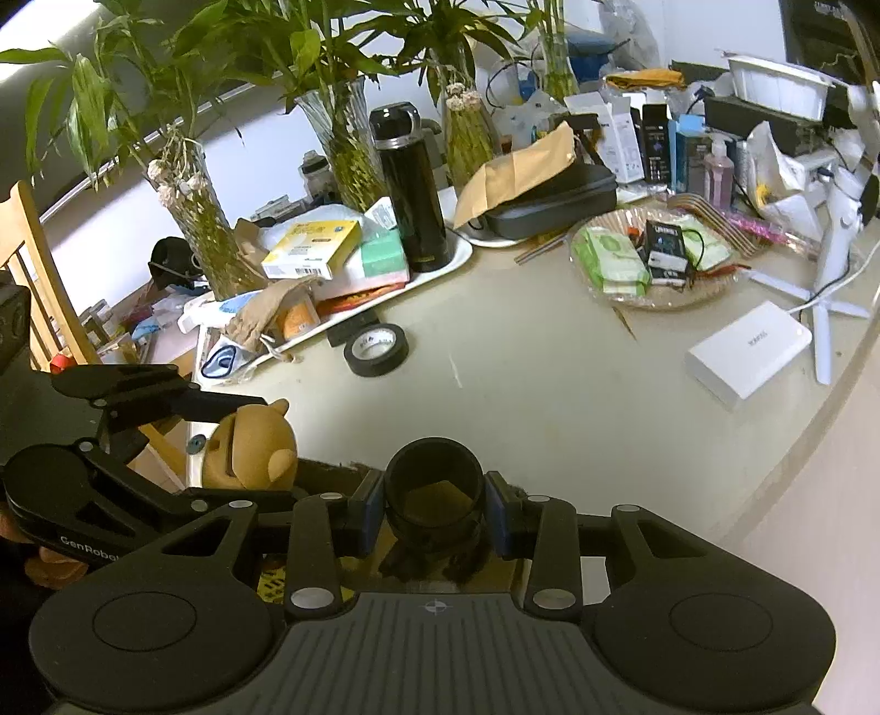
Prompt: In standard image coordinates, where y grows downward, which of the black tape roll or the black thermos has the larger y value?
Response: the black tape roll

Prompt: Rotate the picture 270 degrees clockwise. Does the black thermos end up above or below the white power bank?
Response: below

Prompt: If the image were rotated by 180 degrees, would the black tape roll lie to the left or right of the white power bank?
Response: right

